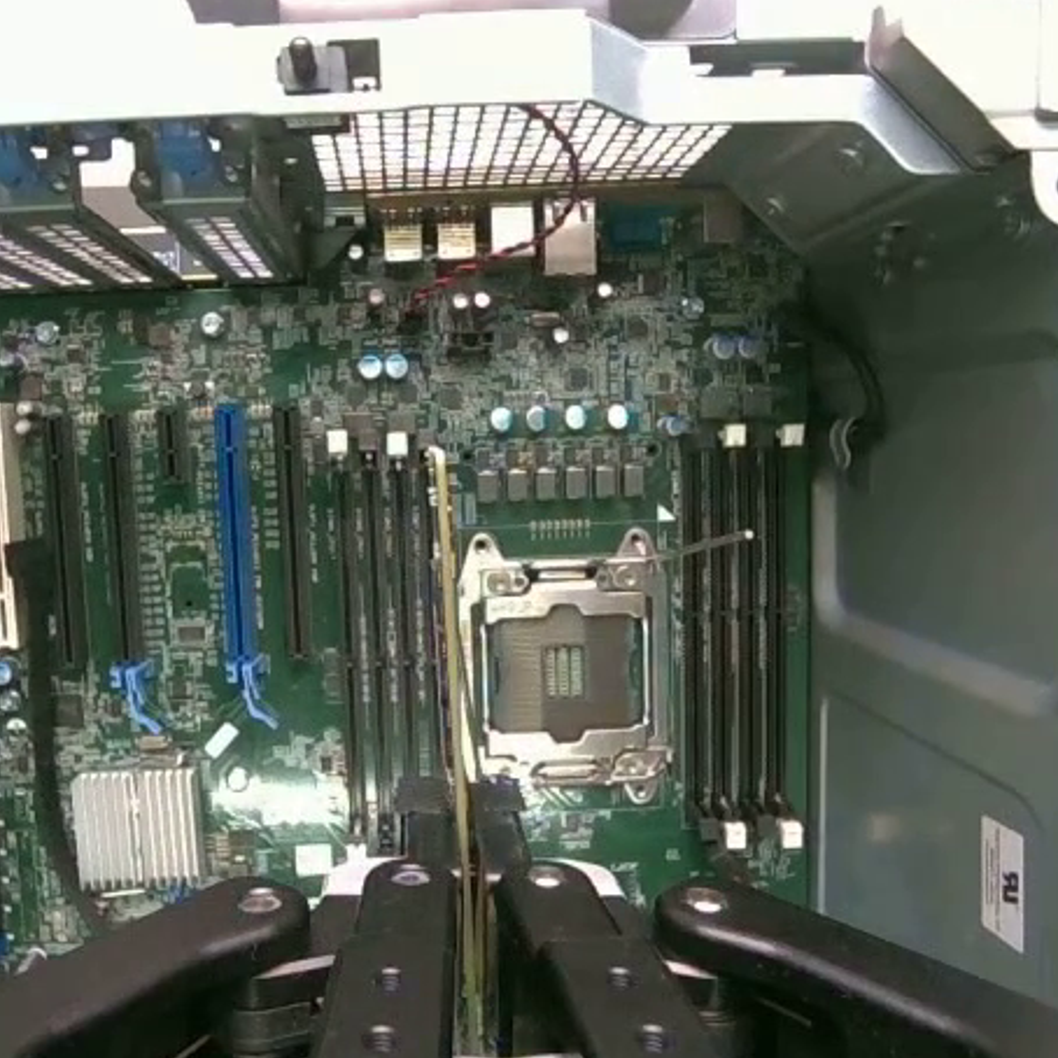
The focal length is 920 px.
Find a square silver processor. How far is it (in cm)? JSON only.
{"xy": [562, 635], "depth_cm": 33.8}
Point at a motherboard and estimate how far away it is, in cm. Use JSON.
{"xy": [236, 467], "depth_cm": 32.4}
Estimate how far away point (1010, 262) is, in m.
0.222
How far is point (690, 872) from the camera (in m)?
0.350
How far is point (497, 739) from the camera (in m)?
0.340
